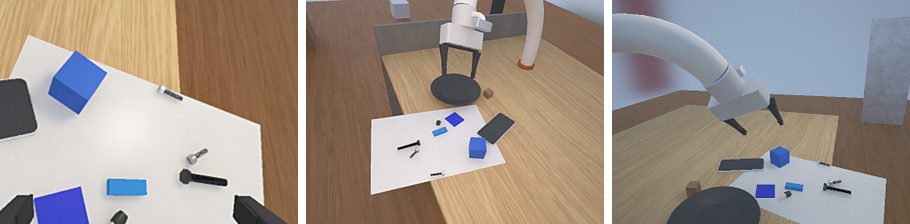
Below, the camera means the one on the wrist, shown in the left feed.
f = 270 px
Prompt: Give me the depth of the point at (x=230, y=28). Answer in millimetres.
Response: 2020

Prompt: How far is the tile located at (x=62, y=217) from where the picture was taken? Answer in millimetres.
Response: 296

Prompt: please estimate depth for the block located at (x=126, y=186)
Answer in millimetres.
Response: 337

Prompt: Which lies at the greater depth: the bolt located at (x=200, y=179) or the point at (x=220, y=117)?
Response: point at (x=220, y=117)

